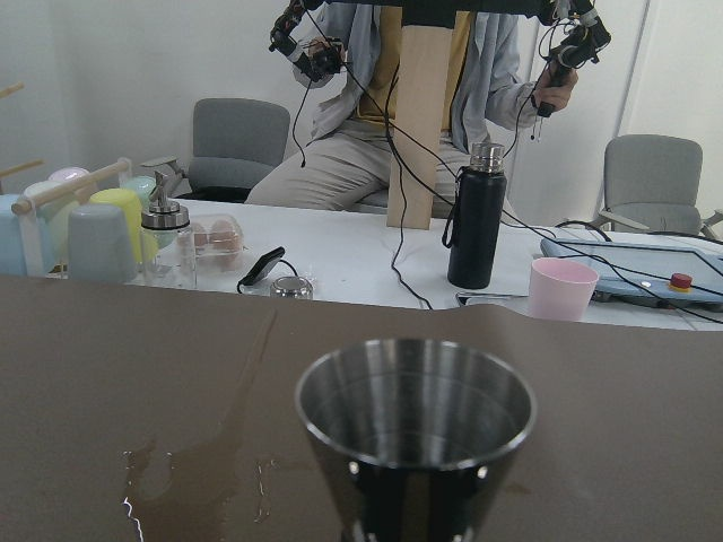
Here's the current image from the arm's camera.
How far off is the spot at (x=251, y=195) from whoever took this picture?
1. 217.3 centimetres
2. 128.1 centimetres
2.
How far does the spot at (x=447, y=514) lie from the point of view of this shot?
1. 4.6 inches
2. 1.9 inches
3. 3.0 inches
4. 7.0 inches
4.
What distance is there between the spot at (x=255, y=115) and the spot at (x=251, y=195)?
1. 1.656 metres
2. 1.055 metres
2.
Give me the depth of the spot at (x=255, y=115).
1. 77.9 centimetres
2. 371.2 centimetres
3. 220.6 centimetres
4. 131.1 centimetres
3.
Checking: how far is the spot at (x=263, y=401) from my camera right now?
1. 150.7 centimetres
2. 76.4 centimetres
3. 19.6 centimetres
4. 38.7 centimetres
4.
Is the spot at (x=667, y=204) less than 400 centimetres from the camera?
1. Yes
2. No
1.
